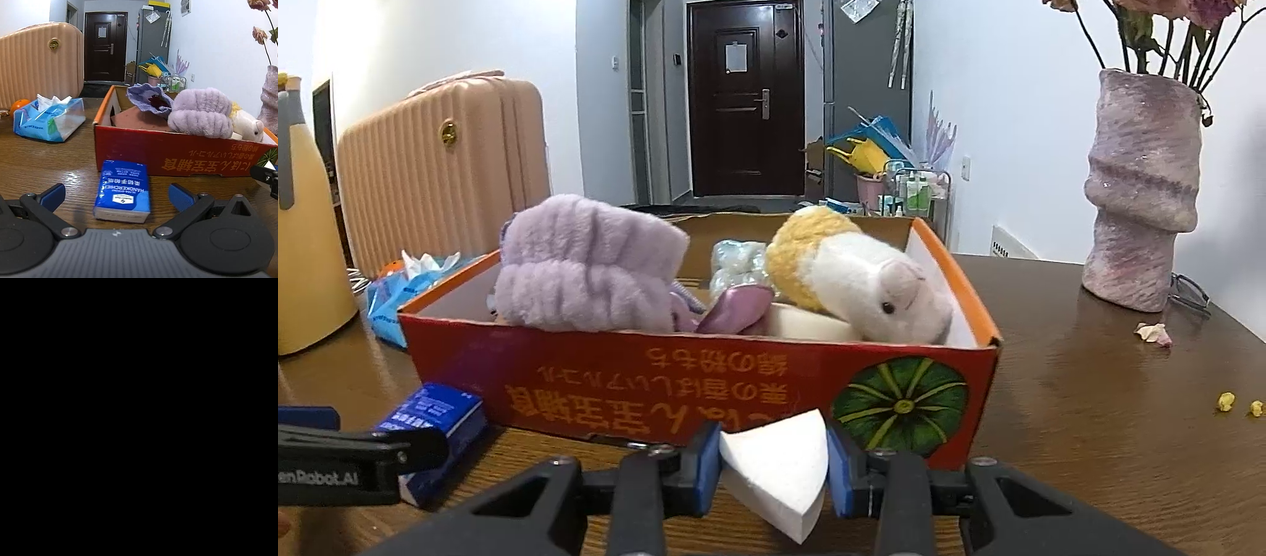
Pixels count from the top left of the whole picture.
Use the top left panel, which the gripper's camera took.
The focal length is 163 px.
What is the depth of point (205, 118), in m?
0.160
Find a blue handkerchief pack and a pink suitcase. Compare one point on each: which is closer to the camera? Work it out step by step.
Blue handkerchief pack: pixel (122, 190), depth ≈ 15.9 cm
Pink suitcase: pixel (31, 65), depth ≈ 32.9 cm
Depths: 15.9 < 32.9
Closer to the camera: blue handkerchief pack
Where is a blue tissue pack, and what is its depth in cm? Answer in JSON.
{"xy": [49, 119], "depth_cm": 26.9}
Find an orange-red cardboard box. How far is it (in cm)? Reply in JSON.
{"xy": [183, 156], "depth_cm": 19.3}
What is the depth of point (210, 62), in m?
1.150
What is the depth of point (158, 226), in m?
0.152
